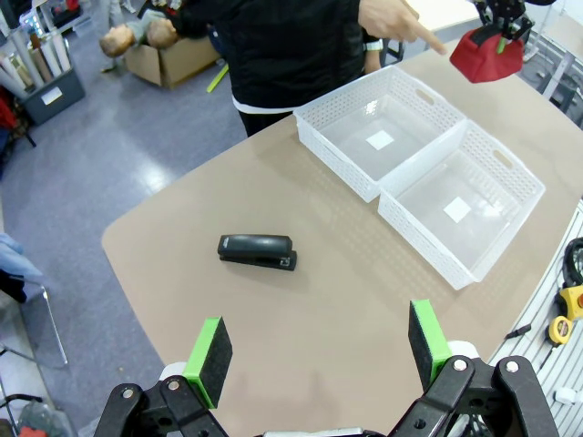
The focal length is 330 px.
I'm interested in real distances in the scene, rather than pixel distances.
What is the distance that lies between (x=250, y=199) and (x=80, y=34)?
4147 millimetres

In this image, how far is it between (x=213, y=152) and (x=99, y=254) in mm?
856

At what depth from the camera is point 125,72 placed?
2.35 m

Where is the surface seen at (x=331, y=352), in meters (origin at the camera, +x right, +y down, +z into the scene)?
(0.055, 0.184, 0.448)

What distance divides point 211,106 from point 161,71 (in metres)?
0.48

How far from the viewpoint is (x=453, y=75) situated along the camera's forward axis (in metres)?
0.78

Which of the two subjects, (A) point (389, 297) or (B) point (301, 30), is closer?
(A) point (389, 297)

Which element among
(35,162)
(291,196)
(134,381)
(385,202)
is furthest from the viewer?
(35,162)

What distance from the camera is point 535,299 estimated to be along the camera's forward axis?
60.3 cm

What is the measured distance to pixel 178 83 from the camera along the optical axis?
218.3 centimetres

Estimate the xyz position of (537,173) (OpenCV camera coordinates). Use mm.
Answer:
(573, -119, 616)

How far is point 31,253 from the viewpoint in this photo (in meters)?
1.53

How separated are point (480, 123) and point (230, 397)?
2.548 ft

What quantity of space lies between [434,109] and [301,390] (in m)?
0.60

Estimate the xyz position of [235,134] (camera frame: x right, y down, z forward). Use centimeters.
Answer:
(-33.8, -53.5, 189.9)

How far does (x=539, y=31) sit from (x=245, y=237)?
3.84m

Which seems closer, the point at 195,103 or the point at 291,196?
the point at 291,196

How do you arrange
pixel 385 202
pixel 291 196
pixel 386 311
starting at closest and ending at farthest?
pixel 386 311, pixel 385 202, pixel 291 196

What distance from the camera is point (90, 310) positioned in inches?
54.37

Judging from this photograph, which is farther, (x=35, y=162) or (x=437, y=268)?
(x=35, y=162)

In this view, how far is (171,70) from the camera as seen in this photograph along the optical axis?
79.15 inches

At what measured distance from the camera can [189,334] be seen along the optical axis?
0.46 meters

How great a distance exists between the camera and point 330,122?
0.66m
